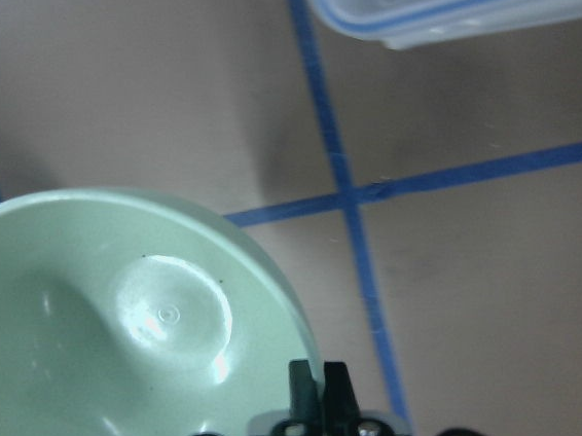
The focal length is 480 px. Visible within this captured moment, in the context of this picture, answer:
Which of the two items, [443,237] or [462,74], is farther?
[443,237]

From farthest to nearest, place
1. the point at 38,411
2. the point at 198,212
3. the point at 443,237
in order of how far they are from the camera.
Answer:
the point at 443,237
the point at 38,411
the point at 198,212

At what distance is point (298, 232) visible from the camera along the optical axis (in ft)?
0.95

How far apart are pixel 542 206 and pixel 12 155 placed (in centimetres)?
33.3

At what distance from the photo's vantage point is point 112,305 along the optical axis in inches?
8.59

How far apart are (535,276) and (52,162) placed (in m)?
0.31

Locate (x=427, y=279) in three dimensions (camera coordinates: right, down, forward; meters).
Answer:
(0.079, 0.036, 0.279)

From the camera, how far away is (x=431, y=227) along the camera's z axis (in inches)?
10.69

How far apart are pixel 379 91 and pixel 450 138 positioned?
4.6 centimetres

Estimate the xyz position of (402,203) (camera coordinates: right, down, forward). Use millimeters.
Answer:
(63, -8, 272)

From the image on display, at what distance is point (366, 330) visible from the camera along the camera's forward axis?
296mm

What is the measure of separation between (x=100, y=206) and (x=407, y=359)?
209 mm

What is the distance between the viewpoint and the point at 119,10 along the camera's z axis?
0.28m

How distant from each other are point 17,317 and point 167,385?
0.236 feet

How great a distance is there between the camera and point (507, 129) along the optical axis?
0.25m

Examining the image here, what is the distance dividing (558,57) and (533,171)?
5.7 centimetres

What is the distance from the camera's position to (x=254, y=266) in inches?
6.05

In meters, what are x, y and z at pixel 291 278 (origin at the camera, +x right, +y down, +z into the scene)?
(0.000, 0.038, 0.299)

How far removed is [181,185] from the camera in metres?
0.30

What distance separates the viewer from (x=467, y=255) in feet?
0.89

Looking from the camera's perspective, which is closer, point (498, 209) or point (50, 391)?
point (50, 391)

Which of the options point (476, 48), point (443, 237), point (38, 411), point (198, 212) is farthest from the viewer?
point (443, 237)

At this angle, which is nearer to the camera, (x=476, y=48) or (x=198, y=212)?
(x=198, y=212)
